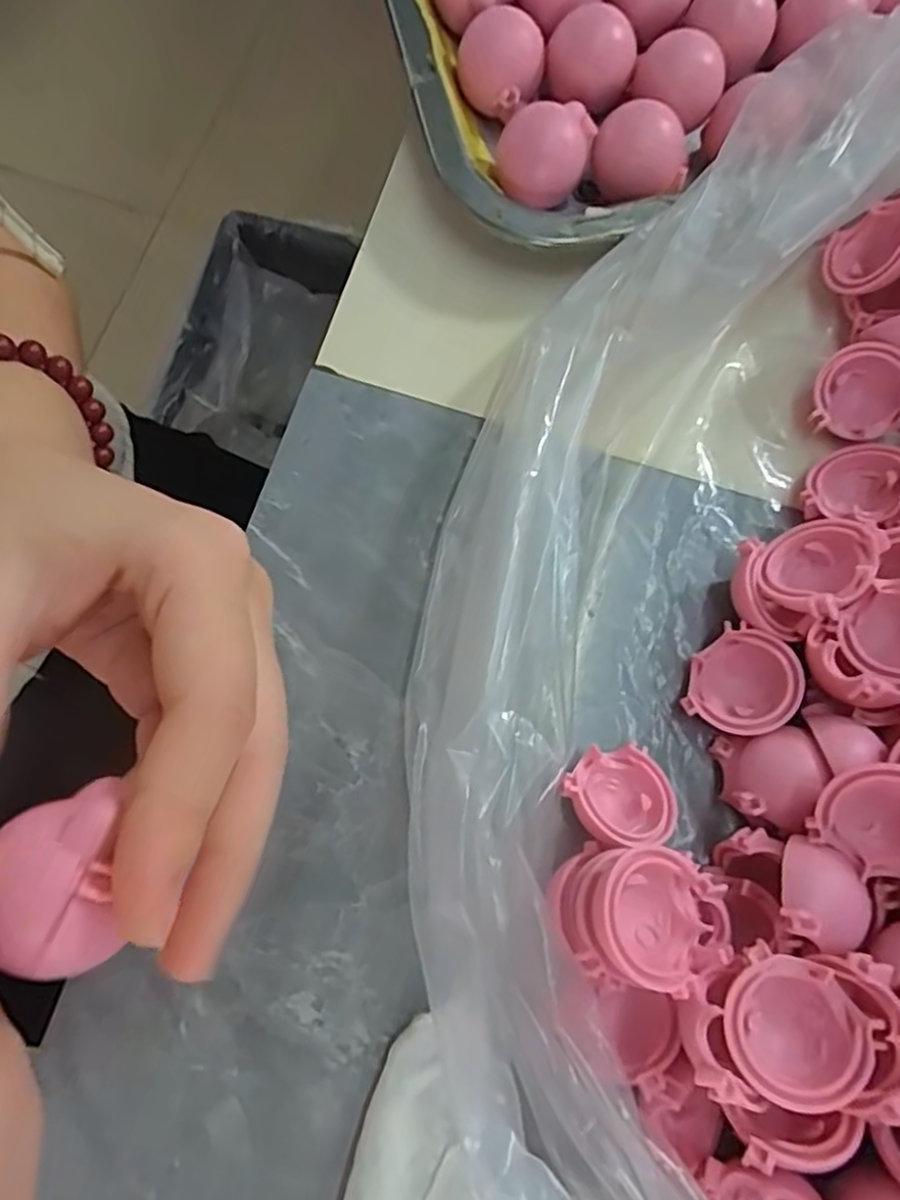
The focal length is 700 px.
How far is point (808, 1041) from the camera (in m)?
0.148
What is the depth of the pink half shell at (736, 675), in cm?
19.7
